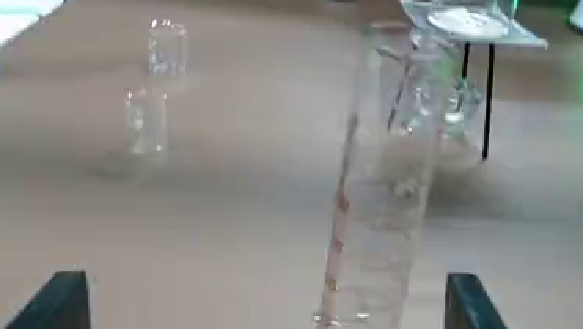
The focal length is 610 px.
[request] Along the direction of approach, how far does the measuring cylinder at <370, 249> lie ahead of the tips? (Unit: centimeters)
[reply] about 5.3 cm
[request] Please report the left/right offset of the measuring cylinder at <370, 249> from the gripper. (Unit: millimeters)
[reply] right 30 mm
